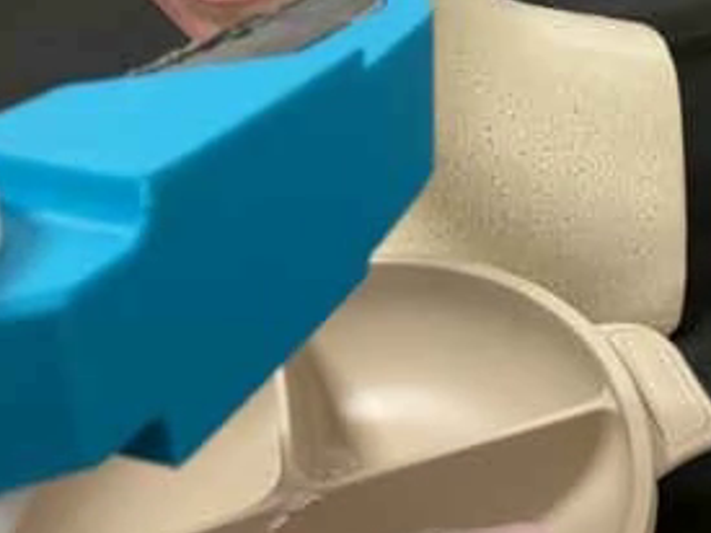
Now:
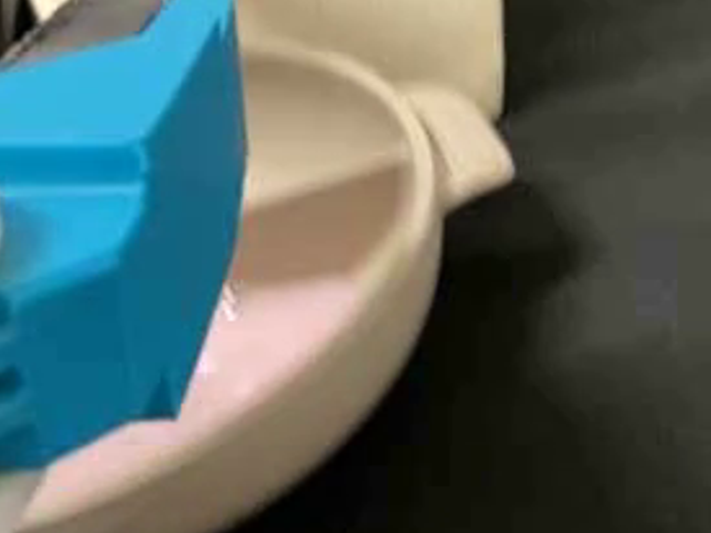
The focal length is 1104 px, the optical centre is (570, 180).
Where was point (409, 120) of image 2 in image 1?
[613, 365]
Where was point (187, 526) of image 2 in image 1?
out of view
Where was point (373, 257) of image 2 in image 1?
[566, 510]
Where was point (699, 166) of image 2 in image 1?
out of view
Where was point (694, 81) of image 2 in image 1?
out of view
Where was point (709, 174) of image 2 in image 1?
out of view
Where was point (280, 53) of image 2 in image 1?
[473, 275]
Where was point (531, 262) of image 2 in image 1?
out of view
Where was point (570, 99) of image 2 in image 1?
out of view
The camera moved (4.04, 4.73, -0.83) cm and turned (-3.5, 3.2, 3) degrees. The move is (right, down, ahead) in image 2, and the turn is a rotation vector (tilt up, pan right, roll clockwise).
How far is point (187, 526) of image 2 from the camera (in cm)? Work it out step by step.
Match in image 1: out of view, so can't triangulate
Depth by eye ≈ 22.4 cm
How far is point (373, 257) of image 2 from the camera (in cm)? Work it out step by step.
Match in image 1: (566, 510)
Lens distortion: small
Without the rotation = (566, 510) rotated by (3.5, -3.2, -3) degrees = (520, 440)
Parallax in y = 440 − 257 = 183 px
Pixels from centre = 440 − 180 = 260 px
Depth = (focal length × move down − pixels from centre × move ahead) / parallax = (1104 × 4.73 − 260 × (-0.83)) / 183 = (5221.92 − (-215.8)) / 183 = 5437.72 / 183 = 29.7 cm
